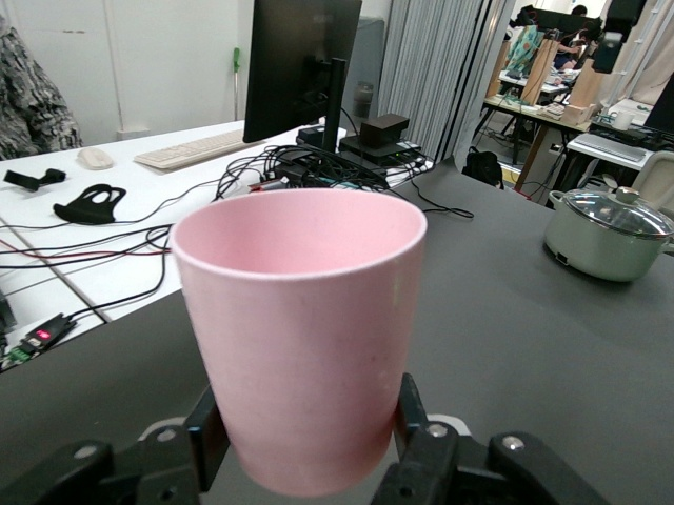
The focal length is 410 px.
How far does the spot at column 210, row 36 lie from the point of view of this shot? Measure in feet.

7.8 feet.

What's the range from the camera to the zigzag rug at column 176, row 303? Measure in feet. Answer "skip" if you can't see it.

skip

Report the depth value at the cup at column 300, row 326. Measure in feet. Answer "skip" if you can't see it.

0.3 feet.

